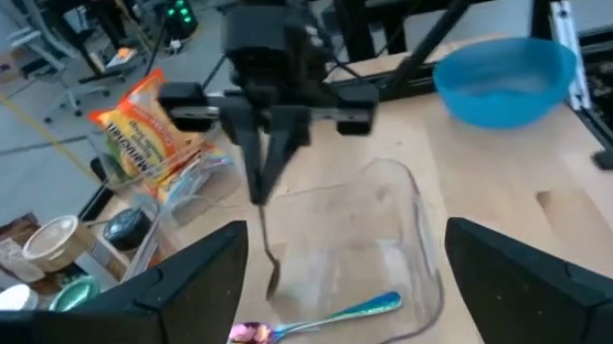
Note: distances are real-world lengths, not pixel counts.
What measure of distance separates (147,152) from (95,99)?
3.92 metres

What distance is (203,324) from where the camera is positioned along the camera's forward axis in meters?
0.08

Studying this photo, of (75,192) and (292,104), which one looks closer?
(292,104)

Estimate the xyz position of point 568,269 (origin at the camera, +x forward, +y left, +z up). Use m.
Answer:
(0.070, -0.052, -0.019)

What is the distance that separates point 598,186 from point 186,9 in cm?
500.7

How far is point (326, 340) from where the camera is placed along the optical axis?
0.33 m

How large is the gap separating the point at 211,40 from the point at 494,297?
4.42 metres

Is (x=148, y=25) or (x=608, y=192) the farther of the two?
(x=148, y=25)

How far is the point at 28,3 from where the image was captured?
3.31 metres

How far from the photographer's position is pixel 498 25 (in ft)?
2.26

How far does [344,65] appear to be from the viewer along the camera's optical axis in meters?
0.67

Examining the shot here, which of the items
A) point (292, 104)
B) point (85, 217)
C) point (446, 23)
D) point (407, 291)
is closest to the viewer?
point (292, 104)

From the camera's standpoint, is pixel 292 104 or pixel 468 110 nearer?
pixel 292 104

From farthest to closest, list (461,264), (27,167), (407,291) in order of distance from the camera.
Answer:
(27,167)
(407,291)
(461,264)

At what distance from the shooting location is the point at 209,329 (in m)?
0.08

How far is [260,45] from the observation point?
0.814 feet

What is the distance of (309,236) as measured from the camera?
428 mm

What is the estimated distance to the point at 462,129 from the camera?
1.615 ft

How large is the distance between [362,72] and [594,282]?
2.168 ft

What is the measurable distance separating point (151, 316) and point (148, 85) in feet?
1.64

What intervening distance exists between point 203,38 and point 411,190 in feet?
14.31

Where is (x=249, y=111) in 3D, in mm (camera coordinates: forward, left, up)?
(278, 45, 47)

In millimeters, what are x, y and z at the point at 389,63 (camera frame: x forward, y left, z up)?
(682, -159, 209)
